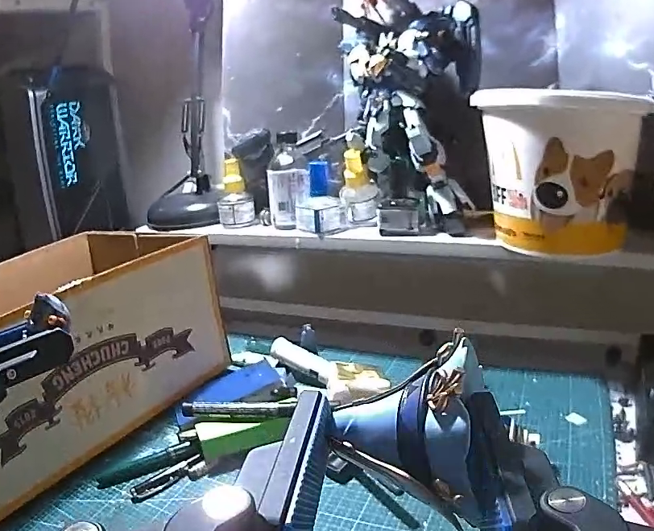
is pixel [231, 198] further away than 36 cm from cam
(yes/no)
Yes

In terms of distance to the camera, which is greater: pixel [581, 299] or pixel [99, 40]?
Pixel [99, 40] is the more distant one.

How much further from the lens than pixel [116, 379] is pixel [295, 257], in centimetres?
Around 24.5 cm, I think.

Not the pixel distance, the real one: how far is pixel [581, 299] from pixel [99, 40], in centimetres?
I get 87.7 cm.

Distance between pixel [116, 379] and pixel [402, 286] please
Measure in centimetres.
Somewhere around 35.1 cm.

So is pixel [264, 505] further from the camera than 10 cm, would you say? (yes/no)
No

So how far away from us is pixel [402, 286] in this picture, in centimetres?
Approximately 60.6 cm.

